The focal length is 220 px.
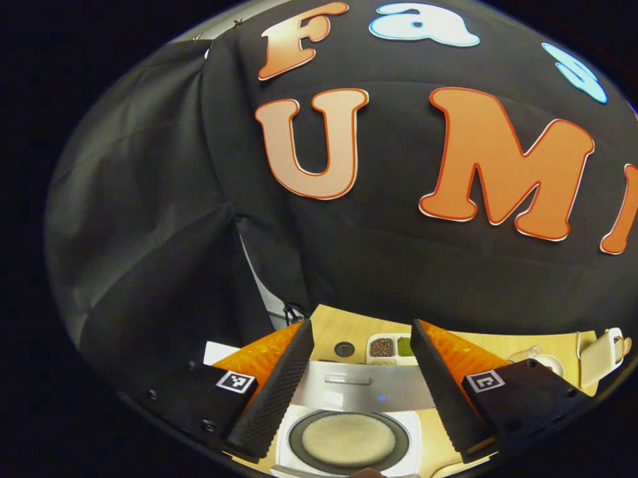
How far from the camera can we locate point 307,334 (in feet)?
0.458

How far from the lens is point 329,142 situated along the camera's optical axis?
0.427 meters

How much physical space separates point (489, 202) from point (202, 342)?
1.036m

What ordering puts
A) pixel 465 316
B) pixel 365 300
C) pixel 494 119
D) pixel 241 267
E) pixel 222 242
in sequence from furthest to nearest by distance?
pixel 241 267
pixel 222 242
pixel 365 300
pixel 465 316
pixel 494 119

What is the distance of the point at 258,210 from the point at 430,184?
1.863 feet

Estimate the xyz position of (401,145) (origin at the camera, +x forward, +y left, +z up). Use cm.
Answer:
(34.5, -14.9, 20.6)

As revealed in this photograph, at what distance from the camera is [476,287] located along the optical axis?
1.346 feet

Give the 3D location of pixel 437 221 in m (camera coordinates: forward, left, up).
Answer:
(0.391, -0.245, 0.043)

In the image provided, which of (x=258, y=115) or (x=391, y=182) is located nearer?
(x=391, y=182)

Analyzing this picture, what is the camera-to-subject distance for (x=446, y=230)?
390 millimetres

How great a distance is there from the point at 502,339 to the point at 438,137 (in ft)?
2.192

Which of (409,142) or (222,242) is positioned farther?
(222,242)

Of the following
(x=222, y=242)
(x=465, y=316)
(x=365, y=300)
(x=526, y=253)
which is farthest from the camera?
(x=222, y=242)

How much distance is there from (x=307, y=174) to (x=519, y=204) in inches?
19.28

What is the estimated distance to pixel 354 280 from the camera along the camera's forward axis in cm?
64.6

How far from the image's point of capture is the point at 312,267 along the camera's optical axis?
746mm

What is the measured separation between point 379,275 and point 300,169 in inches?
15.45

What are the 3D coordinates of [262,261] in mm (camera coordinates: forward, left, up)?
(889, 247, -110)

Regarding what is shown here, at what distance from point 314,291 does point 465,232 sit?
2.117 feet

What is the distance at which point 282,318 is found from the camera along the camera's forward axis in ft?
3.850

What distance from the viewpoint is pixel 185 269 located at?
591 millimetres

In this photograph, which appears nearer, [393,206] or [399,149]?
[399,149]

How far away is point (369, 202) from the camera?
1.516 ft
